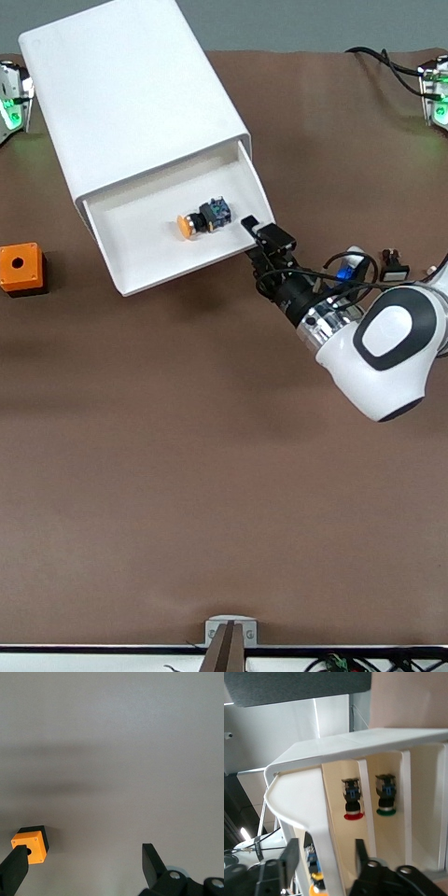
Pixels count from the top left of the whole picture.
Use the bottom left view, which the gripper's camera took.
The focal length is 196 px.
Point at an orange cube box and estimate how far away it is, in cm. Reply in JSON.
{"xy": [30, 844], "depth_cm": 50.1}
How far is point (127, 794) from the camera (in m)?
0.529
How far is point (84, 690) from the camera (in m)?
0.463
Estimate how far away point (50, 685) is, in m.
0.461
